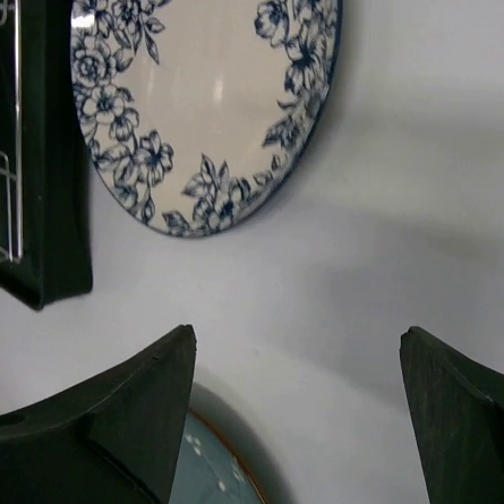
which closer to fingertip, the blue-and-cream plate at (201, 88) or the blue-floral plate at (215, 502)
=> The blue-and-cream plate.
